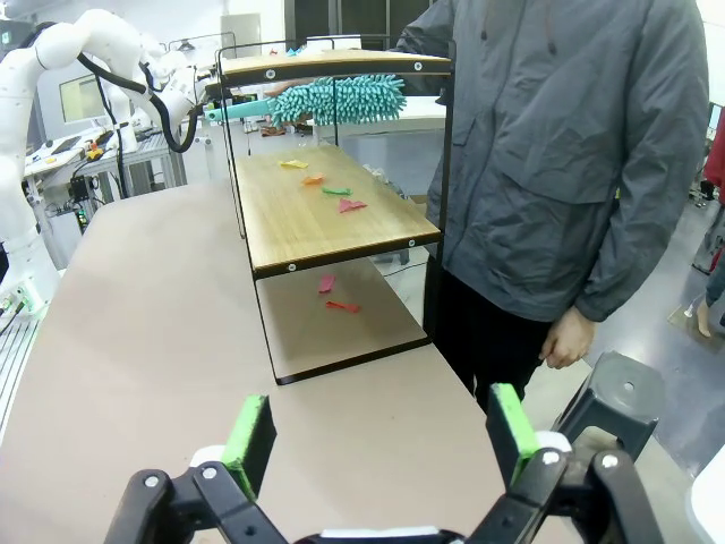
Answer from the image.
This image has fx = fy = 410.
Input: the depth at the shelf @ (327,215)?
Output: 46.9 cm from the camera.
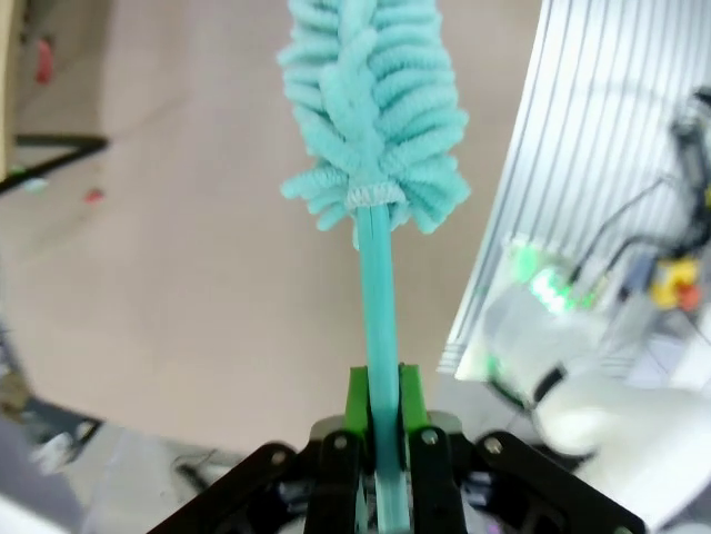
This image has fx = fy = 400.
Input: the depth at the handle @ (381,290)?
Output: 12.2 cm from the camera.
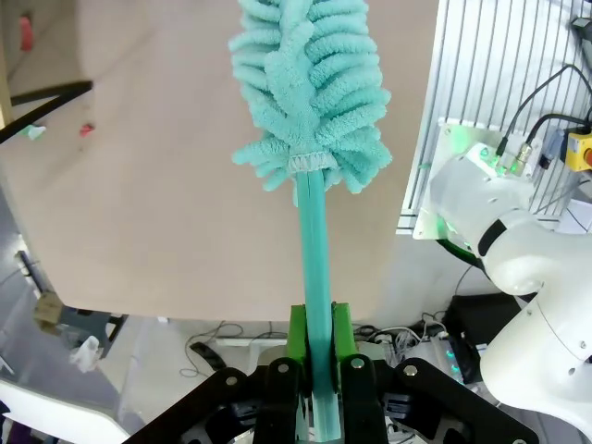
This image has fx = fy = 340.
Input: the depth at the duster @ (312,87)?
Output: 11.1 cm from the camera.
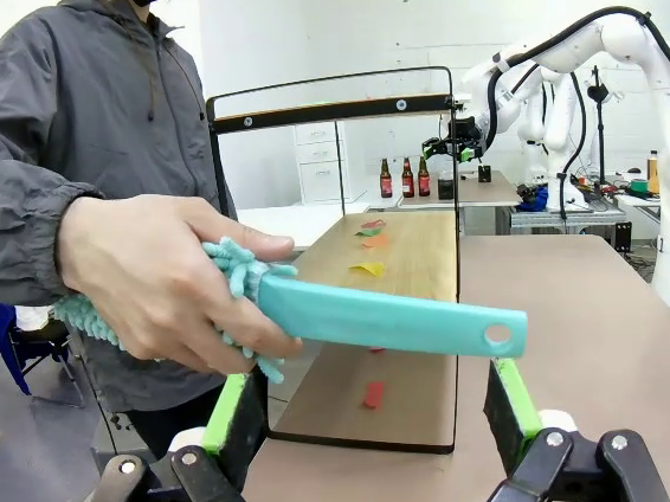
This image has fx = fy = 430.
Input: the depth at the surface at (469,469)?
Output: 37.0 cm from the camera.
